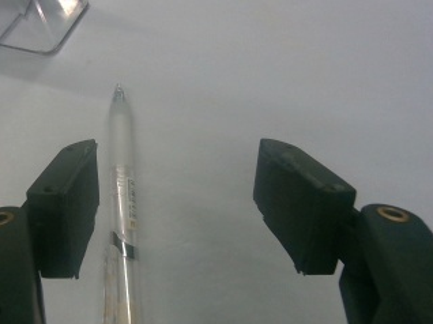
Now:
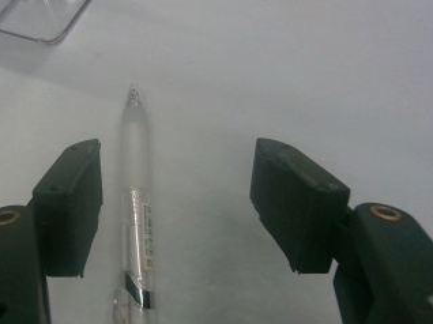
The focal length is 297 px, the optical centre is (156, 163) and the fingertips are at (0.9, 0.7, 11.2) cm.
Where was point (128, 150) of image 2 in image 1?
[115, 137]
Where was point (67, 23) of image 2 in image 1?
[62, 37]
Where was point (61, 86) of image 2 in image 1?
[59, 89]
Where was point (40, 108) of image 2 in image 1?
[41, 108]
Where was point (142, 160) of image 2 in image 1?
[126, 144]
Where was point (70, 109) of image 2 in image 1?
[66, 108]
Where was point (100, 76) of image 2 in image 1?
[91, 80]
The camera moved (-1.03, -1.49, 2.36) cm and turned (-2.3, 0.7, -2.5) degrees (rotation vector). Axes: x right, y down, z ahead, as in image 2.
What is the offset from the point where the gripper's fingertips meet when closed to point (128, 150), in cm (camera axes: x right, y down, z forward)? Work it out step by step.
Match in image 1: (115, 137)
Lens distortion: small
Without the rotation = (115, 137) rotated by (2.3, -0.7, 2.5) degrees = (113, 123)
Parallax in y = 123 - 150 = -27 px
Pixels from centre = 123 - 163 = -40 px
Depth = (focal length × move down - pixels from centre × move ahead) / parallax = (297 × (-1.49) - (-40) × 2.36) / (-27) = (-442.53 - (-94.4)) / (-27) = -348.13 / (-27) = 12.9 cm
Right of the camera = (x - centre x) × depth / focal length = (128 - 156) × 12.9 / 297 = -1.2 cm
Down from the camera = (y - centre y) × depth / focal length = (150 - 163) × 12.9 / 297 = -0.6 cm
From the fingertips = (right, down, depth) - fingertips = (-1.2, -0.6, 12.9) - (0.9, 0.7, 11.2) = (-2.1, -1.3, 1.7) cm
Would the fingertips close on that exact spot? no
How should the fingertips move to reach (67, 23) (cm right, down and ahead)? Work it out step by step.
Match in image 1: (62, 37)
Lens distortion: small
Without the rotation = (62, 37) rotated by (2.3, -0.7, 2.5) degrees = (62, 18)
Parallax in x = 62 - 67 = -5 px, too small to triangulate
Estimated depth ≈ 17.0 cm
Right of the camera = (x - centre x) × depth / focal length = (67 - 156) × 17.0 / 297 = -5.1 cm
Down from the camera = (y - centre y) × depth / focal length = (23 - 163) × 17.0 / 297 = -8.0 cm
From the fingertips = (right, down, depth) - fingertips = (-5.1, -8.0, 17.0) - (0.9, 0.7, 11.2) = (-6.0, -8.7, 5.8) cm
Would the fingertips close on that exact spot? no
